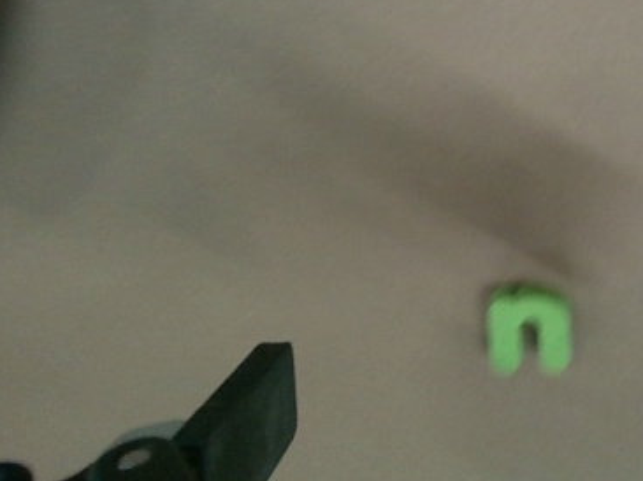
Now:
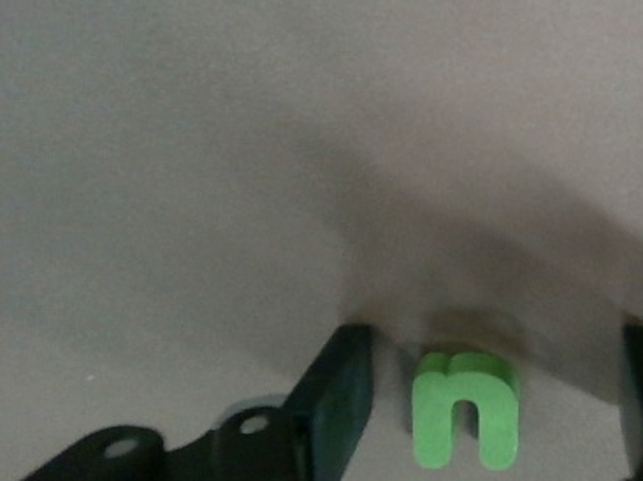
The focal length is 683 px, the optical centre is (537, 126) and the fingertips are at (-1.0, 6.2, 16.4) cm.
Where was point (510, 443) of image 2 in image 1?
[563, 352]
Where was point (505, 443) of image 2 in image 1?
[559, 352]
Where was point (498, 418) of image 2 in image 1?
[554, 334]
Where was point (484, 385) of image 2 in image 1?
[542, 309]
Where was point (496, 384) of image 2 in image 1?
[552, 307]
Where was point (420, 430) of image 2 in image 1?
[496, 347]
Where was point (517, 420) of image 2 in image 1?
[568, 334]
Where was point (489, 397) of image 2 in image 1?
[546, 319]
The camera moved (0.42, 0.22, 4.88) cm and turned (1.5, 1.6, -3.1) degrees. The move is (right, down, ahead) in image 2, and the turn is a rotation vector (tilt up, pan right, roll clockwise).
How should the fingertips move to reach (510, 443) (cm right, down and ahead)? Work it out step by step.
Match in image 1: (563, 352)
Lens distortion: small
Without the rotation = (563, 352) rotated by (-1.5, -1.6, 3.1) degrees = (531, 372)
Shift in y = 372 - 443 = -71 px
Pixels from centre = 372 - 126 = 246 px
Depth = (focal length × move down - pixels from centre × move ahead) / shift = (683 × 0.22 - 246 × 4.88) / (-71) = (150.26 - 1200.48) / (-71) = -1050.22 / (-71) = 14.8 cm
Right of the camera = (x - centre x) × depth / focal length = (510 - 537) × 14.8 / 683 = -0.6 cm
Down from the camera = (y - centre y) × depth / focal length = (443 - 126) × 14.8 / 683 = 6.9 cm
Offset = (right, down, depth) - fingertips = (-0.6, 6.9, 14.8) - (-1.0, 6.2, 16.4) = (0.4, 0.7, -1.6) cm
Between the fingers? yes
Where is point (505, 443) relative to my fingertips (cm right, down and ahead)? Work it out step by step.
Match in image 1: (559, 352)
Lens distortion: small
Without the rotation = (559, 352) rotated by (-1.5, -1.6, 3.1) degrees = (527, 372)
Shift in y = 372 - 443 = -71 px
Pixels from centre = 372 - 126 = 246 px
Depth = (focal length × move down - pixels from centre × move ahead) / shift = (683 × 0.22 - 246 × 4.88) / (-71) = (150.26 - 1200.48) / (-71) = -1050.22 / (-71) = 14.8 cm
Right of the camera = (x - centre x) × depth / focal length = (505 - 537) × 14.8 / 683 = -0.7 cm
Down from the camera = (y - centre y) × depth / focal length = (443 - 126) × 14.8 / 683 = 6.9 cm
Offset = (right, down, depth) - fingertips = (-0.7, 6.9, 14.8) - (-1.0, 6.2, 16.4) = (0.3, 0.7, -1.6) cm
Between the fingers? yes
